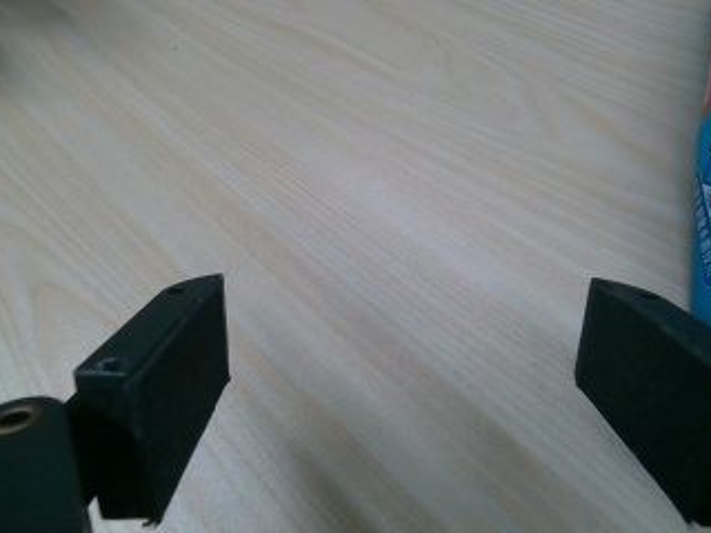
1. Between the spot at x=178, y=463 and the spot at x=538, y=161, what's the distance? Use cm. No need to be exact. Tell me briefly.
Around 15 cm, point to point.
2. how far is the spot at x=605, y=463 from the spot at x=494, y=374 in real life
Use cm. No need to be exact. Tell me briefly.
roughly 3 cm
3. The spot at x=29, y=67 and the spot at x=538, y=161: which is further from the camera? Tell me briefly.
The spot at x=29, y=67 is deeper.
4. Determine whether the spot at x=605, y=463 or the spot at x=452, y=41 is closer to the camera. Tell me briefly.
The spot at x=605, y=463, it seems.
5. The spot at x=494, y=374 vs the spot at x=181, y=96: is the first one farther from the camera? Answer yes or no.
no
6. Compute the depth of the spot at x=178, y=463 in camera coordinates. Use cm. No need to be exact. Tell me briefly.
Its depth is about 8 cm.
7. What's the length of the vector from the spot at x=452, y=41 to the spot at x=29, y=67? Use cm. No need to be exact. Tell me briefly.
About 20 cm apart.
